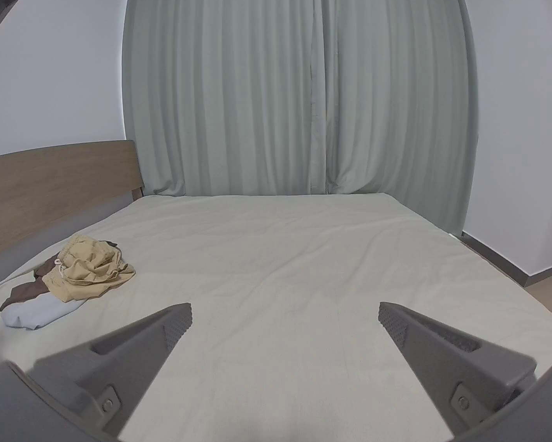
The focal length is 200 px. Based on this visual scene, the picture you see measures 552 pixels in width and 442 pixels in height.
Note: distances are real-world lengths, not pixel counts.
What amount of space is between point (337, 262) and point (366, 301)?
185 millimetres

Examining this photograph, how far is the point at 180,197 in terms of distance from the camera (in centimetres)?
145.8

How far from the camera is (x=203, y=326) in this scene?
422 mm

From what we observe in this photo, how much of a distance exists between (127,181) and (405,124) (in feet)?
6.899

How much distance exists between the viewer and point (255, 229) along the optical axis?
2.971 feet

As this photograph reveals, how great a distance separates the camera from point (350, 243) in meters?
0.742

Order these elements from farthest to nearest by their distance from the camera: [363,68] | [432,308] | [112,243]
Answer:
1. [363,68]
2. [112,243]
3. [432,308]

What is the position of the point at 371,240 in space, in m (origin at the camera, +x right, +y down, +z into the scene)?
(0.377, 0.082, 0.754)

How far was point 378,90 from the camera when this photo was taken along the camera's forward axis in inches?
43.79

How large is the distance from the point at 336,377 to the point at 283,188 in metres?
1.312

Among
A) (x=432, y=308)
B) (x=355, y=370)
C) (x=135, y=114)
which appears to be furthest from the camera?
(x=135, y=114)

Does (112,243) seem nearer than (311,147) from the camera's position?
Yes

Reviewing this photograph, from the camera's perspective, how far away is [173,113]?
1.308 m

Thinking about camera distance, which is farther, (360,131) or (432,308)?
(360,131)

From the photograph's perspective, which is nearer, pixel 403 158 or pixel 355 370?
pixel 355 370

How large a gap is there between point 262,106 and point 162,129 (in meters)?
0.784

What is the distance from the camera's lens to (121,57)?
3.510 feet

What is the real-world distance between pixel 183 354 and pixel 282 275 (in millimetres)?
330

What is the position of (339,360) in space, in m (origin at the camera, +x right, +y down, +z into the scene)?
(0.116, 0.263, 0.328)

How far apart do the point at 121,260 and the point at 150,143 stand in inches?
42.82

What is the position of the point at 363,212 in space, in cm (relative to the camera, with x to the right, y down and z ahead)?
(47.9, -4.1, 104.5)

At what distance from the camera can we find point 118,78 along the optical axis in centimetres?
112.5

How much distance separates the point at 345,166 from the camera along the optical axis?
1363mm
